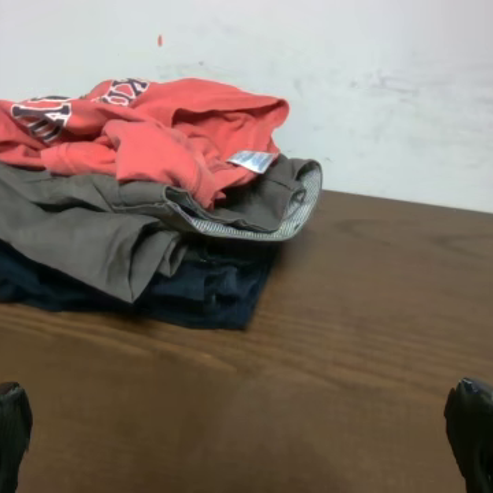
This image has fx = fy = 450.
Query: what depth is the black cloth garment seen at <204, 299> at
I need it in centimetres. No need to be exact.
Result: 33 cm
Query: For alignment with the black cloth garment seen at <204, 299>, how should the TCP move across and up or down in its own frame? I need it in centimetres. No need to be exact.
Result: left: 3 cm / down: 11 cm
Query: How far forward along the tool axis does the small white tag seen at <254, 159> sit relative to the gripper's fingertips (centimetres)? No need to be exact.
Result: 30 cm
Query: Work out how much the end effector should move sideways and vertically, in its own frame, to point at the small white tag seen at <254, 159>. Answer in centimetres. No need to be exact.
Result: right: 1 cm / down: 3 cm
